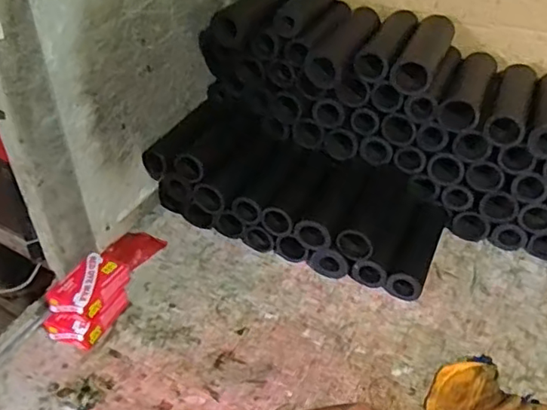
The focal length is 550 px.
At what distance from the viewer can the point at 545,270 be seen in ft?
2.757

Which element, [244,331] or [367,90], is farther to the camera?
[367,90]

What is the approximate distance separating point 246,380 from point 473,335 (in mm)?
310

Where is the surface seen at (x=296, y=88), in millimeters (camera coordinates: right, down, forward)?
(36, -185, 880)

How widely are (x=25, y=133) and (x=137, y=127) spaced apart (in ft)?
0.749

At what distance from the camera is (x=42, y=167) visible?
67.5 cm

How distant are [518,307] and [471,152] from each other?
23.0 centimetres

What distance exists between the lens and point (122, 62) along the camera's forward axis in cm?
77.5

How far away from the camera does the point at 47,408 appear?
2.116 ft

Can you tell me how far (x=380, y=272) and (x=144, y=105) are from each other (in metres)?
0.435

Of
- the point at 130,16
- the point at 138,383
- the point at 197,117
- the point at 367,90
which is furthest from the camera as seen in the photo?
the point at 197,117

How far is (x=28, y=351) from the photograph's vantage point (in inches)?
27.90

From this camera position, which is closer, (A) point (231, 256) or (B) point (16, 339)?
(B) point (16, 339)

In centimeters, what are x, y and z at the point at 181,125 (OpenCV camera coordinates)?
(-15.4, -13.3, 93.0)

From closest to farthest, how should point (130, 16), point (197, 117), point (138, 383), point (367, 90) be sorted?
point (138, 383), point (130, 16), point (367, 90), point (197, 117)

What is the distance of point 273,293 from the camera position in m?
0.802

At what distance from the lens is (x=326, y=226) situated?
802mm

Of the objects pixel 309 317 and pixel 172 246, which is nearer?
pixel 309 317

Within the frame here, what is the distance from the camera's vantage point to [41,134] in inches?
25.79

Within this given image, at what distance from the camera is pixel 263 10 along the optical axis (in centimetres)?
83.4

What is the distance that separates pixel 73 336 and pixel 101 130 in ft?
0.914

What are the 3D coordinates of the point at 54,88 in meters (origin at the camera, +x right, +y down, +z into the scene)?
(-0.259, -0.138, 0.660)

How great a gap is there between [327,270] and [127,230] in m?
0.325
